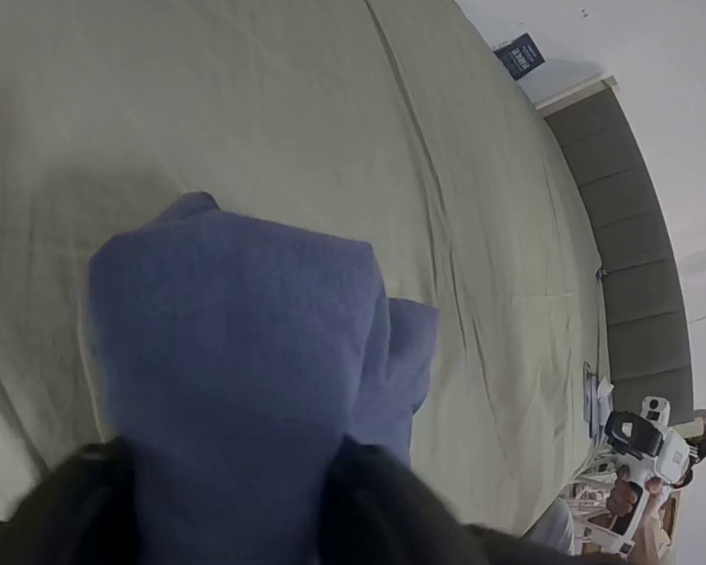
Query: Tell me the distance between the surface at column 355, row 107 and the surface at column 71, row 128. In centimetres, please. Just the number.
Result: 23.5
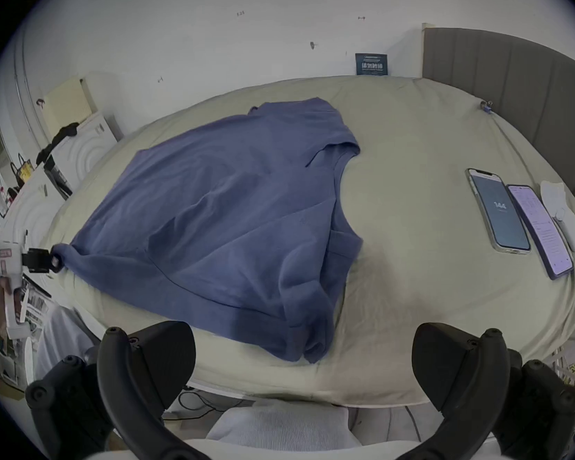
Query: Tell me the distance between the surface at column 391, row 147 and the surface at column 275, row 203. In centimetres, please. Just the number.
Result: 20.7
